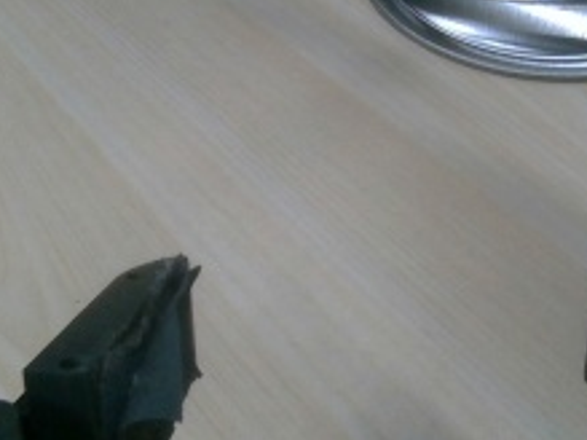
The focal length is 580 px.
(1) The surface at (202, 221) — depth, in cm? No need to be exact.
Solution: 18
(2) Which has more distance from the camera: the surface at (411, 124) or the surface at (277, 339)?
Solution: surface at (411, 124)
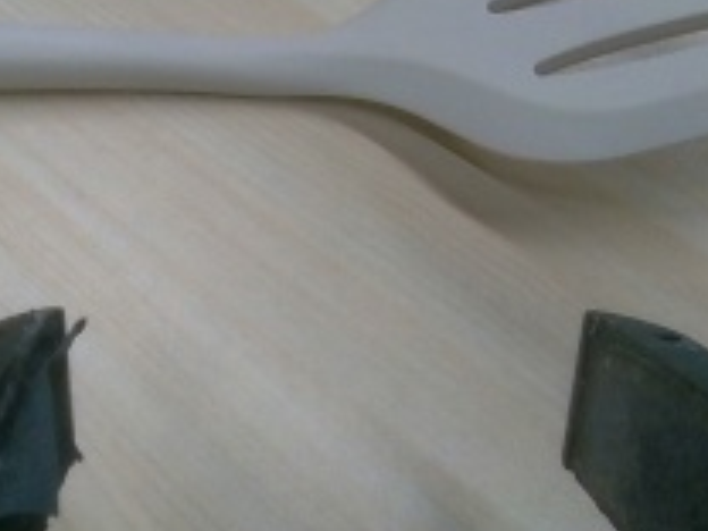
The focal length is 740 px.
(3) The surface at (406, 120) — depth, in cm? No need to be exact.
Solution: 17
